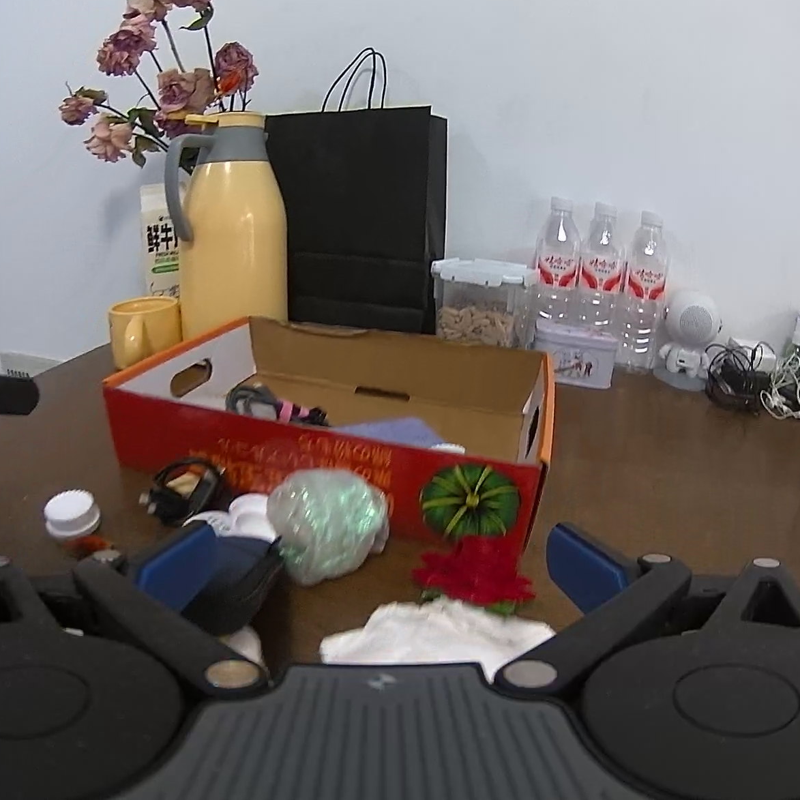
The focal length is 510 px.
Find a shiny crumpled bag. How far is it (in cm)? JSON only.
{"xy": [327, 517], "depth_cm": 26.1}
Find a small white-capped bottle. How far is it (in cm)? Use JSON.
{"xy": [73, 513], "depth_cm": 29.1}
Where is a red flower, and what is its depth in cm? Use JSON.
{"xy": [475, 571], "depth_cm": 25.1}
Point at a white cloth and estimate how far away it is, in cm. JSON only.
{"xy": [437, 633], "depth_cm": 22.5}
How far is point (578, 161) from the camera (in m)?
0.617
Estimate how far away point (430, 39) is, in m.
0.606
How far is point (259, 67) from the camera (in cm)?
69.1
